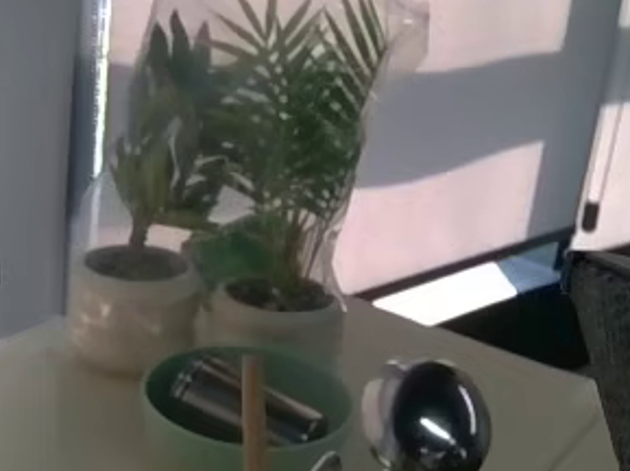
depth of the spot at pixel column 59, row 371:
0.628 m
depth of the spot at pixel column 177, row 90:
0.623 m
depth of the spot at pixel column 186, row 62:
0.582 m
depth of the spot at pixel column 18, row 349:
0.653 m
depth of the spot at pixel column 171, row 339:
0.618 m
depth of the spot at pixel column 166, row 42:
0.572 m
